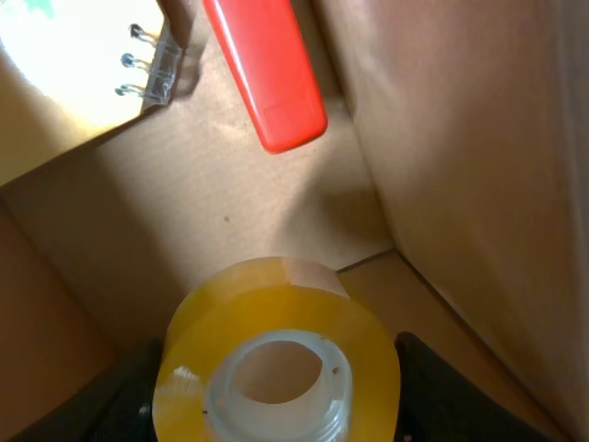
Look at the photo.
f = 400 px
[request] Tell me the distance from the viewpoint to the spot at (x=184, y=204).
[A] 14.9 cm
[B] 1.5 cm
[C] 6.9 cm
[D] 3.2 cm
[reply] A
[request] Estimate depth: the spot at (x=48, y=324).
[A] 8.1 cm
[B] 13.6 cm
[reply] B
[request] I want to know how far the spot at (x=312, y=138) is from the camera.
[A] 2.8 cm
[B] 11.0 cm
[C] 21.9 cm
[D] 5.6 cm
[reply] B
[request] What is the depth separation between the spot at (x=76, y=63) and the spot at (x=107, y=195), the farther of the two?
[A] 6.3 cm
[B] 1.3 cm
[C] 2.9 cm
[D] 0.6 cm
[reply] C
